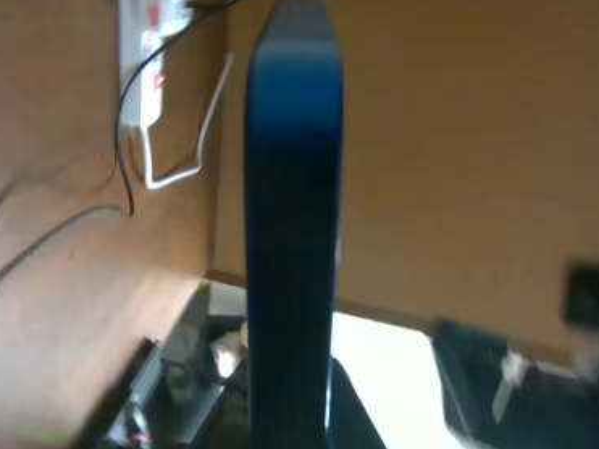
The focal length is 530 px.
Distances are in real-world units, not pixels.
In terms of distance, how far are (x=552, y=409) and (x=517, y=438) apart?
0.092 feet

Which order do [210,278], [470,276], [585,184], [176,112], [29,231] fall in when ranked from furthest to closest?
[210,278] → [470,276] → [585,184] → [176,112] → [29,231]

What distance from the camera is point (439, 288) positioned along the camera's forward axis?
993 mm

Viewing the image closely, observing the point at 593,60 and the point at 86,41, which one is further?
the point at 593,60

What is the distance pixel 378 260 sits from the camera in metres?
1.001

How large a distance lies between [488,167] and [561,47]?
0.720ft

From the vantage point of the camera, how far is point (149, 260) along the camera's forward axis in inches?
28.36

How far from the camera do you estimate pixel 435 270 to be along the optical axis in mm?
982

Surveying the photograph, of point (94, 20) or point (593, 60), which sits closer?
point (94, 20)

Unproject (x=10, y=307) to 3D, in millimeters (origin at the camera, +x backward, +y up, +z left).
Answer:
(-429, -68, 236)

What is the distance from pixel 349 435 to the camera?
2.58 inches

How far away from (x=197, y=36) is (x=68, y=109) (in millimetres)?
345

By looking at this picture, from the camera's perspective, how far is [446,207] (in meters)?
0.936

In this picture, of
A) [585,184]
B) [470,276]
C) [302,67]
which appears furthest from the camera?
[470,276]

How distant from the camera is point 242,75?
0.929m

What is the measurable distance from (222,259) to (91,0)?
27.48 inches

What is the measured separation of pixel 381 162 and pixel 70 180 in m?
0.579

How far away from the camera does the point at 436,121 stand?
888 mm

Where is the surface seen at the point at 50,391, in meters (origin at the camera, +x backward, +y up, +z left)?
(-0.521, -0.164, 0.244)

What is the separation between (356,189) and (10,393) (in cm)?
65.2

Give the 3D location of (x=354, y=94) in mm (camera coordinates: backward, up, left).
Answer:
(-900, 226, -95)

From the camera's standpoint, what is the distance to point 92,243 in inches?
21.71

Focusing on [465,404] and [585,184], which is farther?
[585,184]
